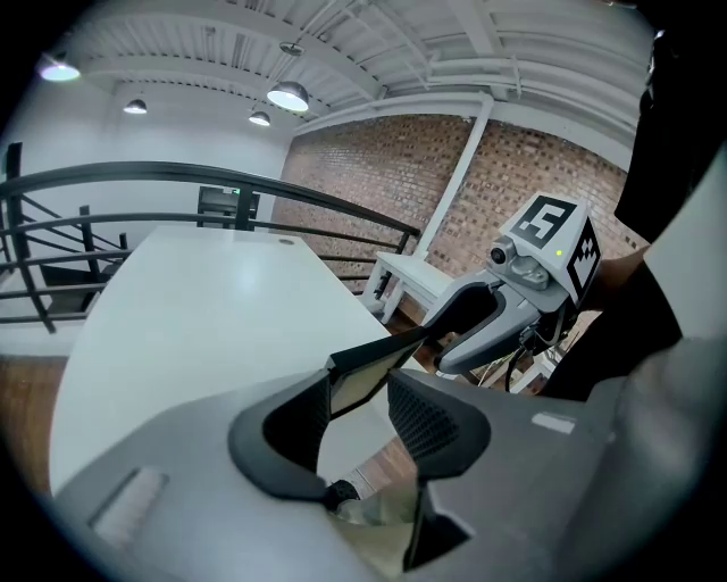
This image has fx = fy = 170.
Input: Is the point at (242, 151) less than 2 m from the camera?
Output: no
Input: Distance of the point at (243, 167) from the lens? No need to be exact.
Output: 3.5 m
Input: How far are the point at (242, 151) and the point at (243, 167) from each other? No need to be exact.
Output: 0.4 m
Input: Next, the distance between the point at (309, 218) and the point at (446, 219). No need to be exact.
Output: 2.8 m
Input: How far back is the point at (309, 218) relative to the point at (270, 313), as seen by the camera? No need to be exact.
Output: 3.1 m
